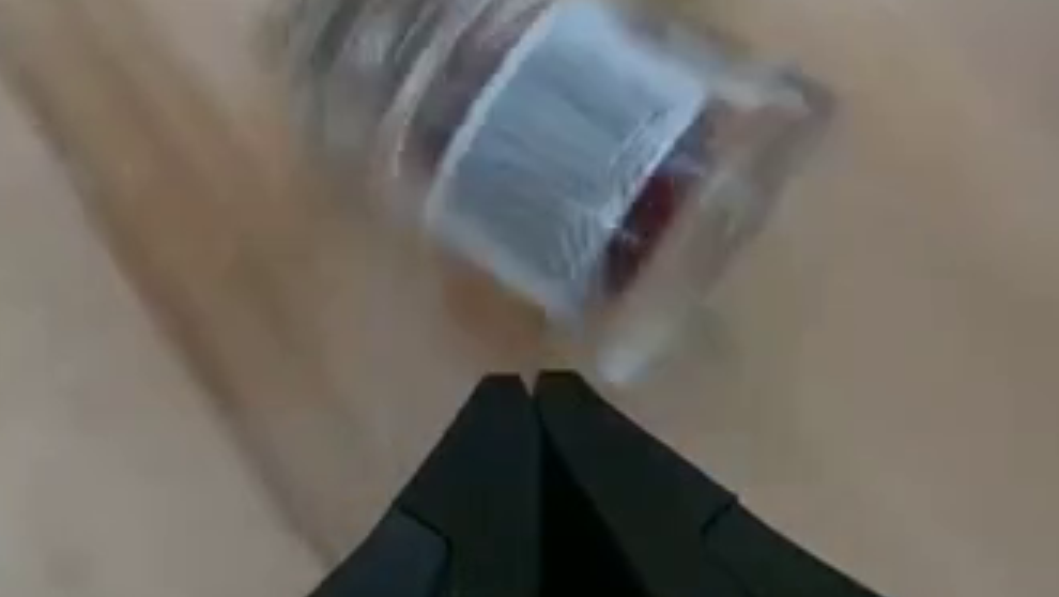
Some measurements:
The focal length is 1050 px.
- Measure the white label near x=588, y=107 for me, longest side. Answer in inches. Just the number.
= 1.2
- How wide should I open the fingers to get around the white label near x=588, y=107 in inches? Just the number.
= 0.7
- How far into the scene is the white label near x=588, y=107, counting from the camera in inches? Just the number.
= 4.1
